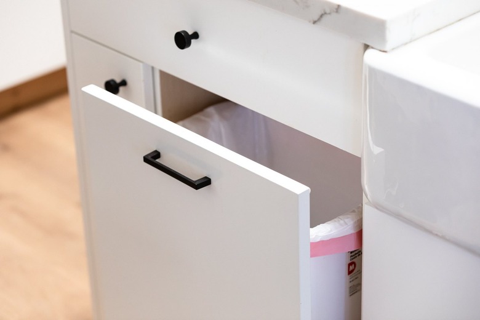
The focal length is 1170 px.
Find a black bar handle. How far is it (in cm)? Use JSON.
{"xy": [175, 173], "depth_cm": 195.3}
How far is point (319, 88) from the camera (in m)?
1.964
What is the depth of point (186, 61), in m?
2.206
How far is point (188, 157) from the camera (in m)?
1.936
